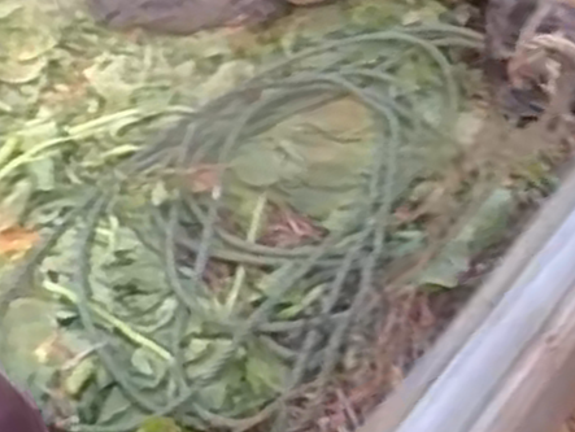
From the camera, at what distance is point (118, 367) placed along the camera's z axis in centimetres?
85.3

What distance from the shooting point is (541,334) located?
0.529m

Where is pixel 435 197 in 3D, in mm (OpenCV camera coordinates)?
(138, -17, 944)

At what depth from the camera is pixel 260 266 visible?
0.930m

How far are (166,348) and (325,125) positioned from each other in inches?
11.98

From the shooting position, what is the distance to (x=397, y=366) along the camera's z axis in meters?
0.734

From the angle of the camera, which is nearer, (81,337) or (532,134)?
(81,337)

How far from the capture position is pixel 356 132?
1.028m

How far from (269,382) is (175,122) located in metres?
0.301

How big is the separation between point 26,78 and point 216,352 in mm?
438

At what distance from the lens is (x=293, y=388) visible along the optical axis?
821mm

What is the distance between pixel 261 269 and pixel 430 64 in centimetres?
30.9

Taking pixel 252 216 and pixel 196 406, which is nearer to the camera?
pixel 196 406

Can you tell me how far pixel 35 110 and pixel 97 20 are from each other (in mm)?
134

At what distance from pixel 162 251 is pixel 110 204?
7.1cm

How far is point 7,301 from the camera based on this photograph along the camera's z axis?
896 millimetres

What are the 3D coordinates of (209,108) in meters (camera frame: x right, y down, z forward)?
(-0.078, -0.110, 1.060)

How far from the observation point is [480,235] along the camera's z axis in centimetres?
78.7

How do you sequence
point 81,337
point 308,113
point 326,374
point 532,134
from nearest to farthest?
point 326,374 → point 81,337 → point 532,134 → point 308,113

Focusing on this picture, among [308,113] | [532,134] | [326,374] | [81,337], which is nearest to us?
[326,374]

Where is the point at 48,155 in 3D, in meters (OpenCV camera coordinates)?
(-0.225, -0.058, 1.005)

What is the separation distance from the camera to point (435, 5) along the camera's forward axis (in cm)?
109.8

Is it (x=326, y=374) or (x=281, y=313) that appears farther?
(x=281, y=313)
